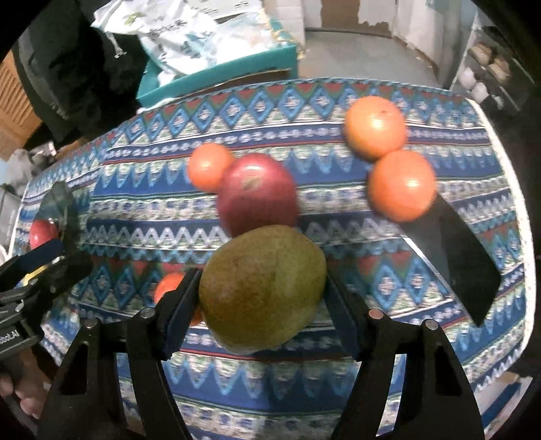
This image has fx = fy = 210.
The camera is separated from pixel (x=359, y=172) by 8 inches.
The z-distance from the camera to pixel (x=172, y=101) is 14 inches.
Pixel (x=255, y=69) has a depth from the camera of 13 inches.
From the viewpoint of this photo, pixel (x=195, y=302) is 4 inches away.
